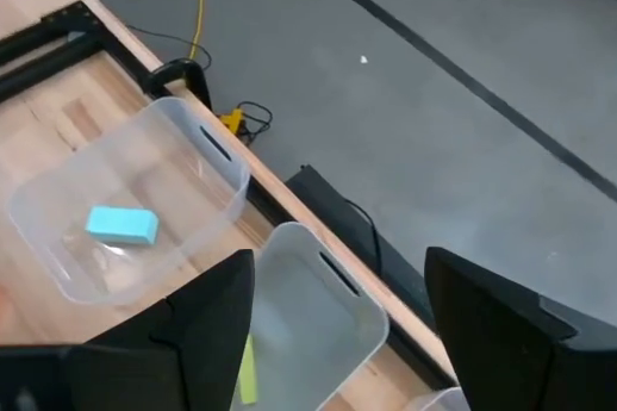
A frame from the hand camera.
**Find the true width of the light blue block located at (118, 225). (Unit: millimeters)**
approx. 36 millimeters

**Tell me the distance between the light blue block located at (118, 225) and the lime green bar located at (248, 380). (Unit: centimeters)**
approx. 20.4 centimeters

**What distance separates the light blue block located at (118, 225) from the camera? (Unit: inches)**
approx. 15.7 inches

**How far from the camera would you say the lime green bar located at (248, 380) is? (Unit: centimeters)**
approx. 35.7 centimeters

